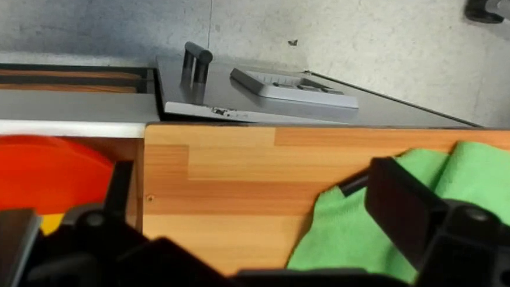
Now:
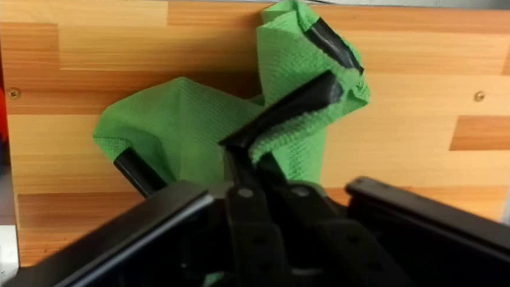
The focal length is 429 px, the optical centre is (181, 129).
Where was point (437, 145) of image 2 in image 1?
hidden
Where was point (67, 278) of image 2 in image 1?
on the gripper
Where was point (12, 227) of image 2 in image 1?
out of view
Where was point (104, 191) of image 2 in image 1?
hidden
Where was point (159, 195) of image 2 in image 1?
on the gripper
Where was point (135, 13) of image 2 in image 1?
[249, 136]
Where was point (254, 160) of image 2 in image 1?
moved
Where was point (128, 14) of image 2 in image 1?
[244, 138]
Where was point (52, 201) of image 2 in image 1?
hidden
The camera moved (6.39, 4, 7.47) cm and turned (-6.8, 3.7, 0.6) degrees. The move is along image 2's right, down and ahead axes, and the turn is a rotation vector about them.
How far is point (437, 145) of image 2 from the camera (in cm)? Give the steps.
Match in image 1: hidden, so can't triangulate
Depth ≈ 34.4 cm
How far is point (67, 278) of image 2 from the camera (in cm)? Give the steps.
Match in image 1: it moves with the camera, so can't triangulate
Depth ≈ 9.2 cm
